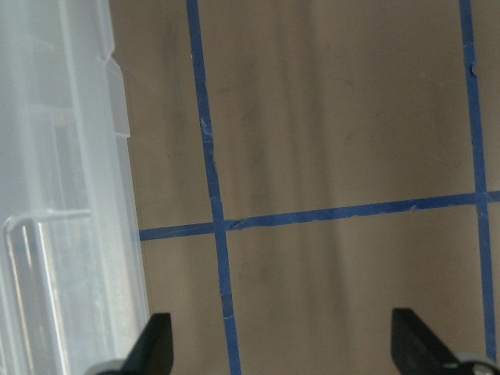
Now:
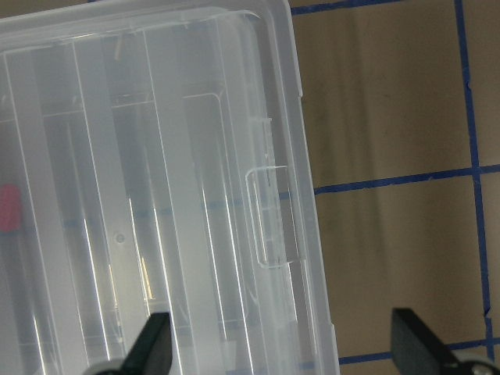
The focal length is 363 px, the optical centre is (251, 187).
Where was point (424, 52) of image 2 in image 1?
[407, 19]
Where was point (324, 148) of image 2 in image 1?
[256, 159]
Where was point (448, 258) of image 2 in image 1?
[438, 326]
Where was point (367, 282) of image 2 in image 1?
[318, 358]
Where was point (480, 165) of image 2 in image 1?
[488, 190]
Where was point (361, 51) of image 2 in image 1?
[312, 14]
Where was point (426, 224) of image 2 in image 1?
[407, 275]
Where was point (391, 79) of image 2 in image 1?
[357, 58]
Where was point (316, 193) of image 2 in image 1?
[243, 226]
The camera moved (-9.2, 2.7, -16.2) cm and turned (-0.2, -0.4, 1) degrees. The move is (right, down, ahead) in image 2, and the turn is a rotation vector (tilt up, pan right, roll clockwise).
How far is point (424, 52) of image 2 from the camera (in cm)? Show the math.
Same point in image 1: (407, 19)
Lens distortion: small
With the camera's turn undone = (407, 19) rotated by (0.2, 0.4, -1) degrees = (407, 14)
Disparity in y = 14 − 52 = -38 px
Pixels from centre = 14 − 187 = -173 px
Depth = (focal length × move down − pixels from centre × move ahead) / disparity = (363 × 2.7 − (-173) × (-16.2)) / (-38) = (980.1 − 2802.6) / (-38) = -1822.5 / (-38) = 48.0 cm
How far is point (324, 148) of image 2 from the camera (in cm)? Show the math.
Same point in image 1: (256, 159)
Lens distortion: small
With the camera's turn undone = (256, 159) rotated by (0.2, 0.4, -1) degrees = (258, 158)
Disparity in x = 258 − 324 = -66 px
Pixels from centre = 258 − 251 = 7 px
Depth = (focal length × move right − pixels from centre × move ahead) / disparity = (363 × (-9.2) − 7 × (-16.2)) / (-66) = (-3339.6 − (-113.4)) / (-66) = -3226.2 / (-66) = 48.9 cm
